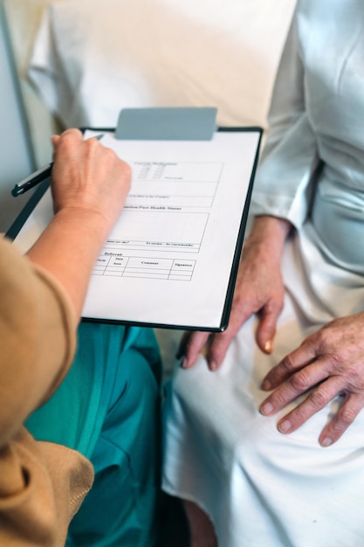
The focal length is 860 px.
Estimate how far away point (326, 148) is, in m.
1.120
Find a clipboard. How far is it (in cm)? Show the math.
Pixel: (188, 212)
Edges: (133, 324), (204, 109)
Size in the image = √((204 - 133)² + (324 - 109)²) = 226 px
True size ≈ 25.9 cm
Depth = focal length · true size / size in the image = 860 · 25.9 / 226 = 98.6 cm
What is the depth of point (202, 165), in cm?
106.9
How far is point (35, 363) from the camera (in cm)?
72.3
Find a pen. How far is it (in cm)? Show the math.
Pixel: (38, 176)
Edges: (12, 194), (102, 133)
Size in the image = √((102 - 12)² + (194 - 133)²) = 109 px
True size ≈ 12.5 cm
Depth = focal length · true size / size in the image = 860 · 12.5 / 109 = 98.6 cm
